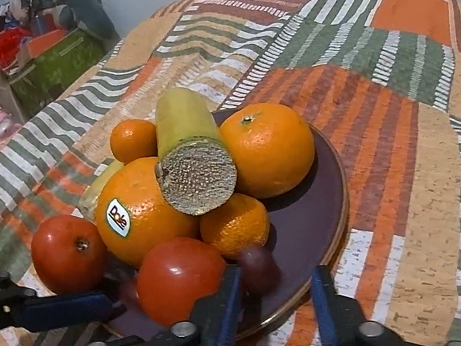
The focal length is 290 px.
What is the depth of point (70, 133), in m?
0.305
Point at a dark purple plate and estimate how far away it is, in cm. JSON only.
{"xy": [315, 218], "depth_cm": 16.1}
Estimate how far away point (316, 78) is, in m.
0.260
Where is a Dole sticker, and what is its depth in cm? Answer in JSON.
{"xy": [118, 217], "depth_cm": 13.4}
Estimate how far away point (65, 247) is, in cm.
12.5
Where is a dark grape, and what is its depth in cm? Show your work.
Location: (259, 267)
Edges: (254, 245), (265, 294)
Apparent size = √((265 - 254)² + (294 - 245)²) = 50 px
Real size ≈ 2.4 cm
Distance from the camera = focal length × real size / apparent size = 290 × 2.4 / 50 = 13.9 cm
